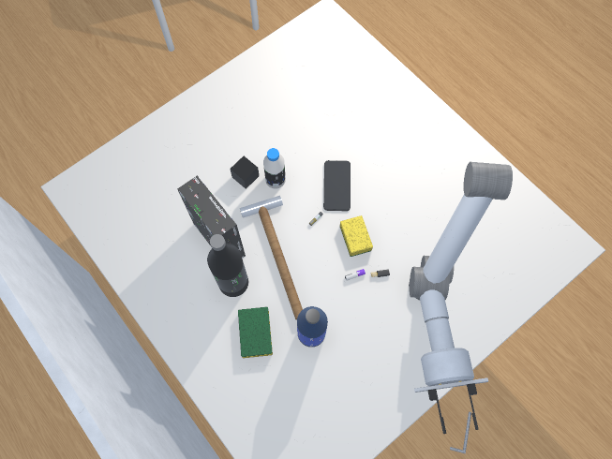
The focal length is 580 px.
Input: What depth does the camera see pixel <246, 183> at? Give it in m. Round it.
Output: 1.5
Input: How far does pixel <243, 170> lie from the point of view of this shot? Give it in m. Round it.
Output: 1.5
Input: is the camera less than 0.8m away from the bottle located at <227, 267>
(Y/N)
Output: N
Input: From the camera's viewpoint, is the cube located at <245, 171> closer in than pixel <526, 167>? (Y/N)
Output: Y
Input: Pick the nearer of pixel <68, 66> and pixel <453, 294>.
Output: pixel <453, 294>
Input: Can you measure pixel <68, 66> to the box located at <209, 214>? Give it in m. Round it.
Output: 1.6
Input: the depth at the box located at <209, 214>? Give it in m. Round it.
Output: 1.3
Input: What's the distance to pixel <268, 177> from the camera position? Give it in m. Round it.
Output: 1.5
